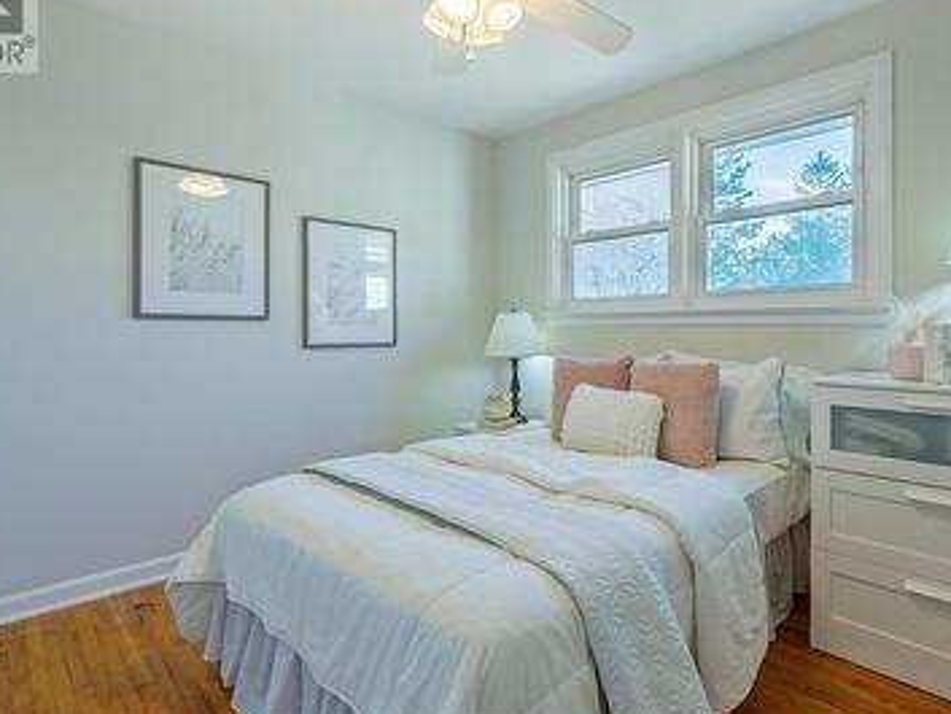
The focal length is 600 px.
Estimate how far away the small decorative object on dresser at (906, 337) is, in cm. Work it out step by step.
Edge pixels: (909, 306), (904, 379)
Real size ≈ 25.7 cm
Size in the image = √((909 − 904)² + (379 − 306)²) = 73 px
Depth = focal length × real size ÷ size in the image = 600 × 25.7 ÷ 73 = 211.2 cm
